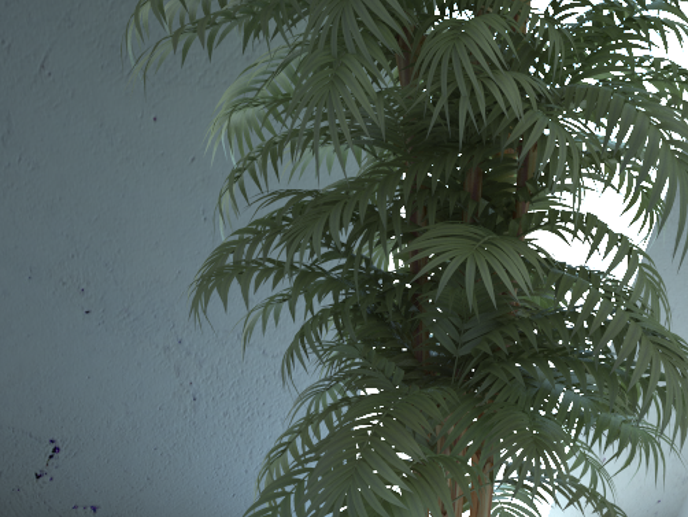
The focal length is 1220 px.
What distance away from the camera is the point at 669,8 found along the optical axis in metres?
1.84

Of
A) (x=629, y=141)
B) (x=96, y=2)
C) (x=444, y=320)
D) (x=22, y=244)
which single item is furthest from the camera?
(x=22, y=244)

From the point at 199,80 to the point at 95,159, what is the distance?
1.02ft

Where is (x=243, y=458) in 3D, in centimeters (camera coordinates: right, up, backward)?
(-28, -56, -345)

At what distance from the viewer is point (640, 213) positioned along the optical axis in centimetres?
207

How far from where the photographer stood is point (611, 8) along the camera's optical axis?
1.86 meters

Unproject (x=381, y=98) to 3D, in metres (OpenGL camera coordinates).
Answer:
(0.05, 0.20, -1.54)

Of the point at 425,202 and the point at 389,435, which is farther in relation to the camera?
the point at 425,202

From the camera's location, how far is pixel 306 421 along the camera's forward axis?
6.66ft

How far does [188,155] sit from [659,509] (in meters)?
1.95

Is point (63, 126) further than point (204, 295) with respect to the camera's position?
Yes

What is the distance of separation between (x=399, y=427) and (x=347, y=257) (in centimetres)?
39

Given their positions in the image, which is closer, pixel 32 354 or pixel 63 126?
pixel 63 126

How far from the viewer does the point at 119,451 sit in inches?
134

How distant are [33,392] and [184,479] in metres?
0.51

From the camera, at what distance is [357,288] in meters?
1.73

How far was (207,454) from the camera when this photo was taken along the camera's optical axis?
11.2 ft

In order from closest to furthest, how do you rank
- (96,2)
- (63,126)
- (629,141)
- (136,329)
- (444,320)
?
(629,141) → (444,320) → (96,2) → (63,126) → (136,329)

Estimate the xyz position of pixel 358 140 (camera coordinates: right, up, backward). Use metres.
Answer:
(0.02, 0.17, -1.80)

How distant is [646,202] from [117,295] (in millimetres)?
1465

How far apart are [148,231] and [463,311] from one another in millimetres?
1346

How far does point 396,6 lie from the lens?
61.5 inches

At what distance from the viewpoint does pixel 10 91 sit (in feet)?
8.78
